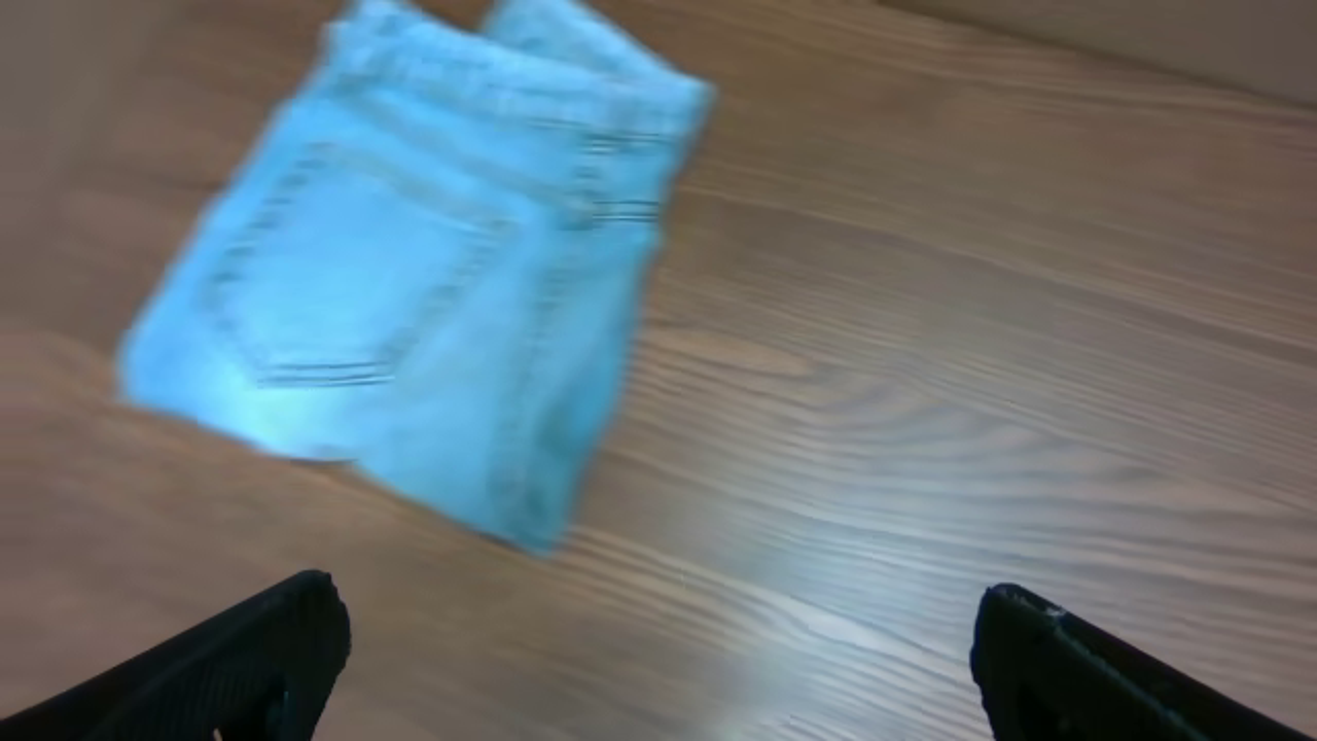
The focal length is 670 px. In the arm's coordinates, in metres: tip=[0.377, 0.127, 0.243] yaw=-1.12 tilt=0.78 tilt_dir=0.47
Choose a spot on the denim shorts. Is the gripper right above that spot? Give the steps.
Denim shorts: pixel (412, 268)
Going straight down, the gripper lands at: (667, 598)
Gap right in the image ≈ -0.133 m
Gap up in the image ≈ 0.161 m
Image right, in the arm's axes = (cos(yaw), sin(yaw)) = (cos(-1.12), sin(-1.12)) = (0.436, -0.900)
Image up, in the arm's axes = (-sin(yaw), cos(yaw)) = (0.900, 0.436)
Move = gap right × image right + gap up × image up = -0.133 × (0.436, -0.900) + 0.161 × (0.900, 0.436) = (0.087, 0.190) m
Goal = tip + move = (0.377, 0.127) + (0.087, 0.190) = (0.464, 0.317) m
Length of the move = √(0.087² + 0.190²) = 0.209 m
Lined up (within 0.02 m)? 0.209 ≥ 0.02, so no
